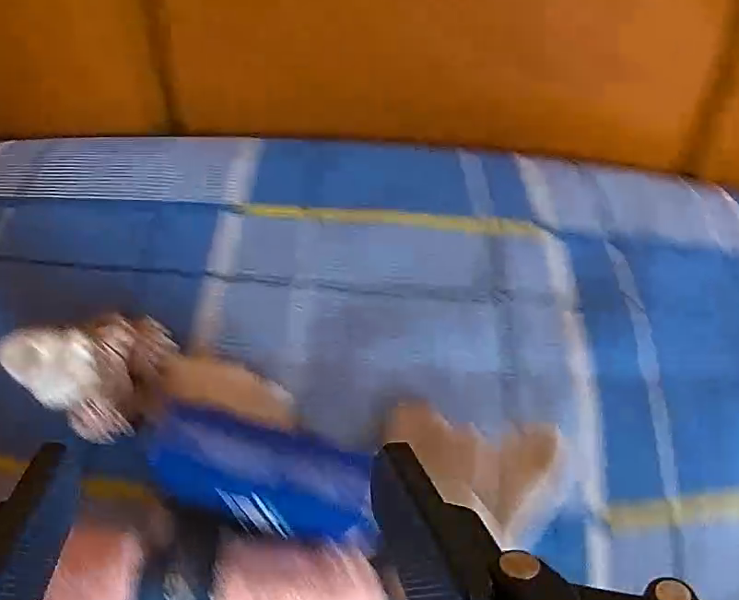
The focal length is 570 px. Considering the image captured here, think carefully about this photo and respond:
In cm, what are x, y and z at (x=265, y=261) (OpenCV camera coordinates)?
(-4.9, -1.9, 26.9)

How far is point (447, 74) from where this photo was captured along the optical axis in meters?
0.327

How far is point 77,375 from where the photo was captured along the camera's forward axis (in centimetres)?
17.7

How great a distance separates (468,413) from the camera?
0.231m

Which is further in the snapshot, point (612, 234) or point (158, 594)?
point (612, 234)

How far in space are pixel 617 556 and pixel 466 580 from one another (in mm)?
161

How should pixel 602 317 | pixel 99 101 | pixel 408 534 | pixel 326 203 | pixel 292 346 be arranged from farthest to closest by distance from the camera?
pixel 99 101 → pixel 326 203 → pixel 602 317 → pixel 292 346 → pixel 408 534

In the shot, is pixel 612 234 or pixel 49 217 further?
pixel 612 234

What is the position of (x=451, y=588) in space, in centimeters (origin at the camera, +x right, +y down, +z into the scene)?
(1.4, 4.2, 7.7)

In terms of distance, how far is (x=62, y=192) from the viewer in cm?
28.8

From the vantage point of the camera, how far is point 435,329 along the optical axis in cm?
25.5

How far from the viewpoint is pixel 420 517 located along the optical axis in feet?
0.301

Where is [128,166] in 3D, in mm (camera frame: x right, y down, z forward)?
(-139, -80, 305)

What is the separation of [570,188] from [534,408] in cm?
15.6

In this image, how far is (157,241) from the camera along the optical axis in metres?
0.270

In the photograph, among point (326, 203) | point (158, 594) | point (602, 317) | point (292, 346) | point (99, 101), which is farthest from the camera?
point (99, 101)

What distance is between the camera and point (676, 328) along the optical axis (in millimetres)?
271

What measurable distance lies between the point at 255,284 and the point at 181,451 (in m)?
0.116

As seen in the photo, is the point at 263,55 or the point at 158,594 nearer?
the point at 158,594

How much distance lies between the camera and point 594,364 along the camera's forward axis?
0.252 meters

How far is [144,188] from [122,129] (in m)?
0.087

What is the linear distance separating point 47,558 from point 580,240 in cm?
29.2
